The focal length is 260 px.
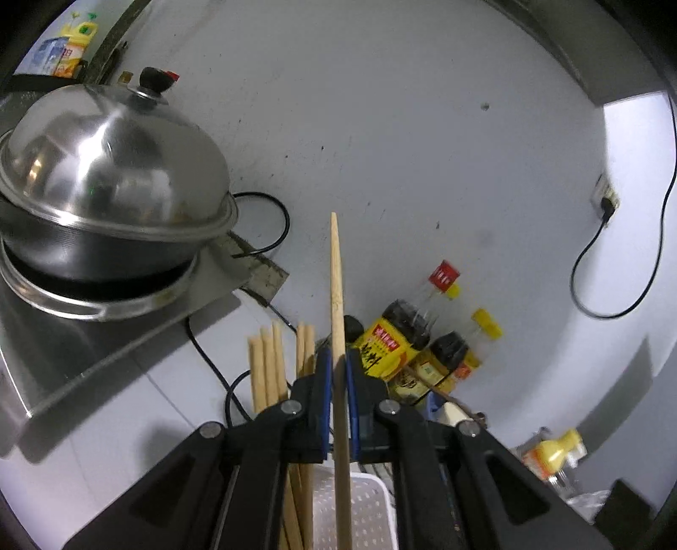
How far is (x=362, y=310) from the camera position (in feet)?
1.51

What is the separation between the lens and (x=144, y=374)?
0.21 m

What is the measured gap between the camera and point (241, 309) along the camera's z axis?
0.42 m

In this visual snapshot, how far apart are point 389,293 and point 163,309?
349 mm

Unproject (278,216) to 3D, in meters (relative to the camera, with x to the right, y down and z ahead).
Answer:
(-0.098, -0.125, 0.432)

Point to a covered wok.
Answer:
[106, 178]

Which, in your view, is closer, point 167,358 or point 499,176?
point 167,358

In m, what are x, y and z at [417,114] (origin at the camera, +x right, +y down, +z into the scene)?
(0.137, -0.286, 0.343)

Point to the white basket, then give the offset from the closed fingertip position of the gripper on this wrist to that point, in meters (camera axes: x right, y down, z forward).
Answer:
(364, 508), offset (0.024, 0.139, 0.019)

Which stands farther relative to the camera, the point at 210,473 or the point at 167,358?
the point at 167,358

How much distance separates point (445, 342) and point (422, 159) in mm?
301

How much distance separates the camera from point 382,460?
0.07 m

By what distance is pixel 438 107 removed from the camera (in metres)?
0.33

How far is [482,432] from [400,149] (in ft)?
1.35

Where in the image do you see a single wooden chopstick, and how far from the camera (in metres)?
(337,305), 0.151 metres

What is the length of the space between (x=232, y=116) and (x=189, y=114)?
12.0 cm

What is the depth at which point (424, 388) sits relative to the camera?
1.275 feet

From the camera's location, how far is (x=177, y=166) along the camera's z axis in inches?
6.44

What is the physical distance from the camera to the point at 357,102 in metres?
0.35

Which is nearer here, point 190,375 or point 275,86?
point 190,375
